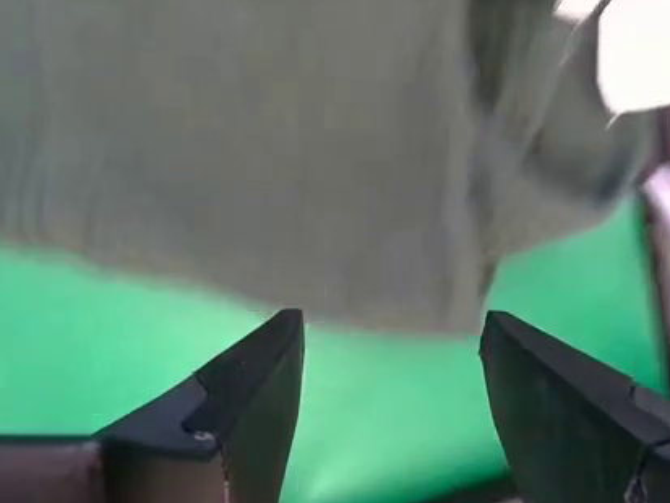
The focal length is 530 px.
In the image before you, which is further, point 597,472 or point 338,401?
point 338,401

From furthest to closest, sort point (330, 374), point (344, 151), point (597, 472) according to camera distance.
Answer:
point (330, 374) > point (344, 151) > point (597, 472)

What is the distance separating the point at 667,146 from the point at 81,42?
0.198 meters

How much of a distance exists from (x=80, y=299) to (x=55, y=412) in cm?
4.8

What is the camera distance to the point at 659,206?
197 millimetres

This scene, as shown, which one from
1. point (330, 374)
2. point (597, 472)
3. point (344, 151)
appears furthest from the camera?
point (330, 374)

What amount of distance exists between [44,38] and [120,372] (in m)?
0.114

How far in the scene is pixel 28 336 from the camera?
0.184 meters

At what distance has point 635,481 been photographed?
5.9cm

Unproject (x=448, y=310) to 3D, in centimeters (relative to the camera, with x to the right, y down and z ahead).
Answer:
(4.2, 2.2, 19.4)

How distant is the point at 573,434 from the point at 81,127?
14.9 cm

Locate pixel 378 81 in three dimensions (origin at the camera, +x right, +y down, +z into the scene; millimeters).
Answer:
(13, -51, 158)

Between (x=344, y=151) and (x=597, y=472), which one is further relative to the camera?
(x=344, y=151)

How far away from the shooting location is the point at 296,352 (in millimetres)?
92

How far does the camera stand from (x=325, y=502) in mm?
218

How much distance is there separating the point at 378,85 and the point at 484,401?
0.427 feet

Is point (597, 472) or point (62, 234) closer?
point (597, 472)

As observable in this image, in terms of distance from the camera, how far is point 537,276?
20.1 centimetres

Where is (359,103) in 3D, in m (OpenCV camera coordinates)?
(0.007, -0.045, 0.158)

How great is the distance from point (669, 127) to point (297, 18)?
0.138m

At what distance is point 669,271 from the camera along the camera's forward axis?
20.5 cm

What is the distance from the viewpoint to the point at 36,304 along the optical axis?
0.592 feet

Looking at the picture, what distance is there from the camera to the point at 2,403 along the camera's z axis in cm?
19.1
